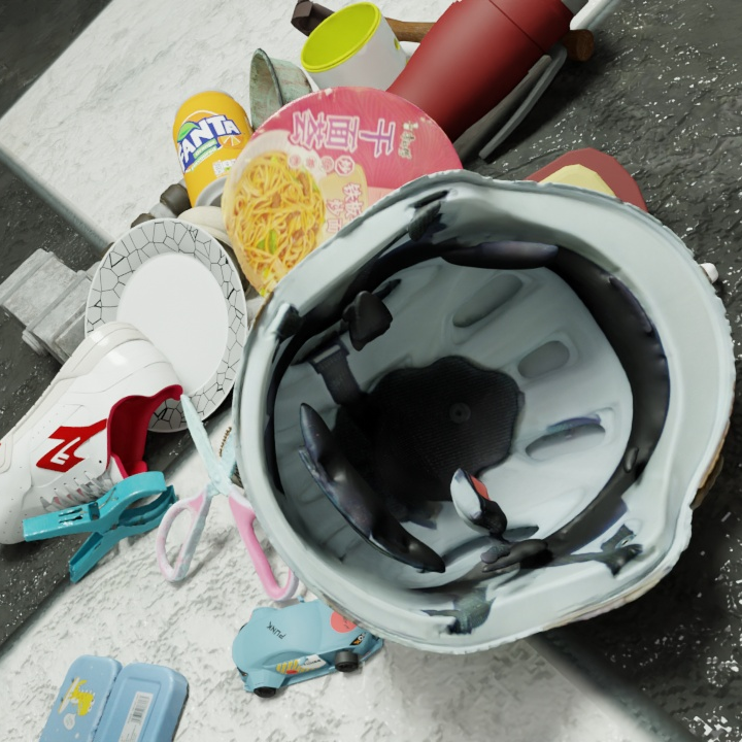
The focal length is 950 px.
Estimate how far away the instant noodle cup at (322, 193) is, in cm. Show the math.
Endpoints: (230, 245), (429, 115)
Real span ≈ 18.4 cm
Apparent span = √((429 - 230)² + (245 - 115)²) = 238 px
Depth = focal length · real span / apparent span = 950 · 18.4 / 238 = 73.4 cm
